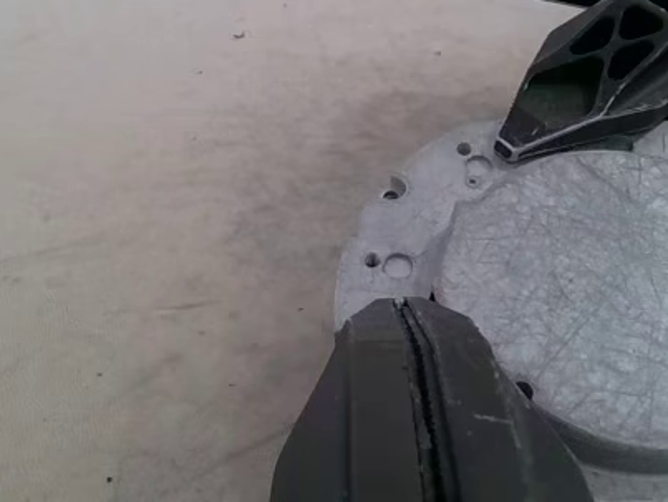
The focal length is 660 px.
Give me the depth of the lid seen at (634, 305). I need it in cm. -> Maybe 10.0 cm.
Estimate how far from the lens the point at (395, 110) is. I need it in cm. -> 23.4 cm.
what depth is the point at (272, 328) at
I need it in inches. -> Estimated at 5.9 in.
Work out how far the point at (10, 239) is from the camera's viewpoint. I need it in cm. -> Roughly 17.5 cm from the viewpoint.
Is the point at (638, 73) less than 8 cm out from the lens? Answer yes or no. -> no
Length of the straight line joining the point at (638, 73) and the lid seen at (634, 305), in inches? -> 2.0 in
